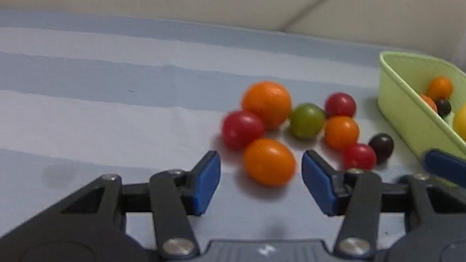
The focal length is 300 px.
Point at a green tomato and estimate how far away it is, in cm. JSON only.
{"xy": [306, 119], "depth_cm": 22.3}
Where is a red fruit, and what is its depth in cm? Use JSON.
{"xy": [242, 128], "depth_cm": 19.1}
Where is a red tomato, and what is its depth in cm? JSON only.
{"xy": [358, 155], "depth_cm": 20.6}
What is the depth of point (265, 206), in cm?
17.4
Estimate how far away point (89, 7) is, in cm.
32.1
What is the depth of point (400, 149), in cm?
25.6
